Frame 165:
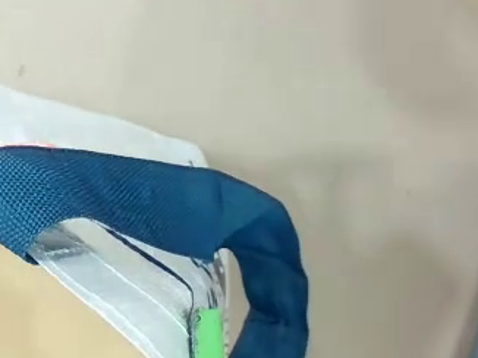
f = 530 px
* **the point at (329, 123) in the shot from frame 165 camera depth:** 37 centimeters.
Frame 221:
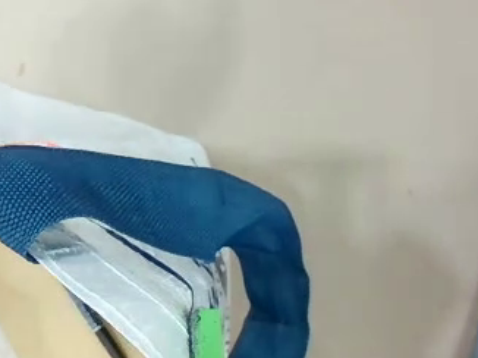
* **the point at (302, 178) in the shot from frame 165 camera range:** 36 centimeters.
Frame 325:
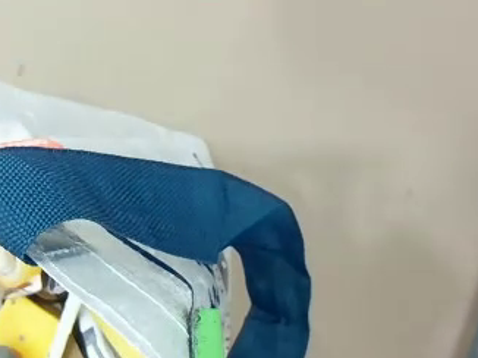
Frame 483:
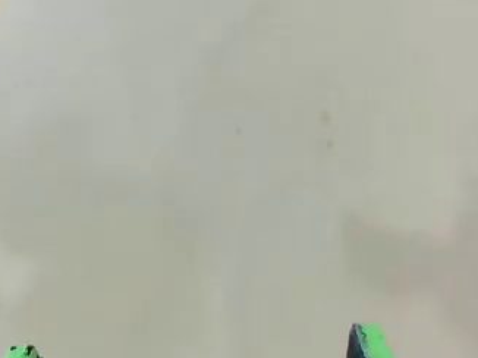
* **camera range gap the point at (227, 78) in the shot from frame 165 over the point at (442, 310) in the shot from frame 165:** 6 centimeters.
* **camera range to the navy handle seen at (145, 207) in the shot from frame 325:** 13 centimeters.
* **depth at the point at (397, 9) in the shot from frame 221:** 36 centimeters.
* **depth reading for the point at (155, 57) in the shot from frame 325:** 40 centimeters.
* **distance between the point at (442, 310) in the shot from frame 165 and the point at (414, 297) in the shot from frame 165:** 2 centimeters.
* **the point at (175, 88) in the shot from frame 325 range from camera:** 40 centimeters.
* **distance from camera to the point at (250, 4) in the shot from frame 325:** 39 centimeters.
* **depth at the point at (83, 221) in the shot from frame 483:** 50 centimeters.
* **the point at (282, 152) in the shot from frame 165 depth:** 37 centimeters.
